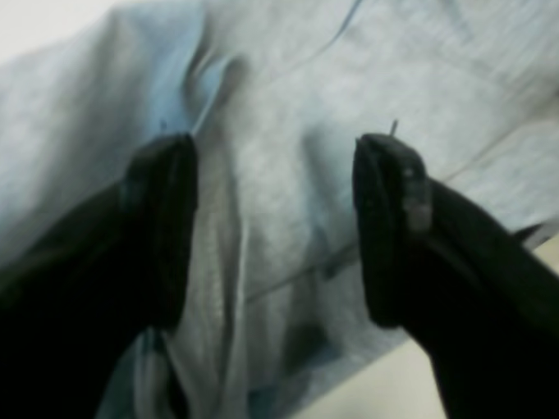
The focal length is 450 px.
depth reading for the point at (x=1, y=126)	13.4 cm
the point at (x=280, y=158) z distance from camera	15.8 cm
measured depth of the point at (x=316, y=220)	16.0 cm
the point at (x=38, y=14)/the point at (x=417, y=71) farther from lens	the point at (x=417, y=71)
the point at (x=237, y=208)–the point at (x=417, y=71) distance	9.0 cm
